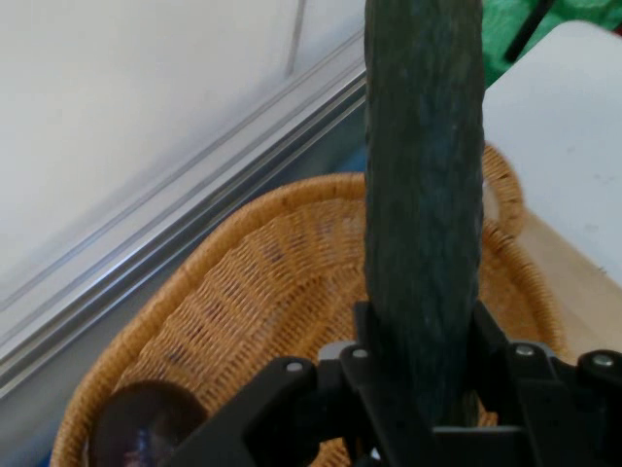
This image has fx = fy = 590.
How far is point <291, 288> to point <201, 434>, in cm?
about 38.6 cm

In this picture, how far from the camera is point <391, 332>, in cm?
about 15.7 cm

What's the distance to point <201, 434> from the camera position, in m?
about 0.109 m

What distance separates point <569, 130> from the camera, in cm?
about 59.4 cm

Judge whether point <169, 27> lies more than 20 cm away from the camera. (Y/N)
Y

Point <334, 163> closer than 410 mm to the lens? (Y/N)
N

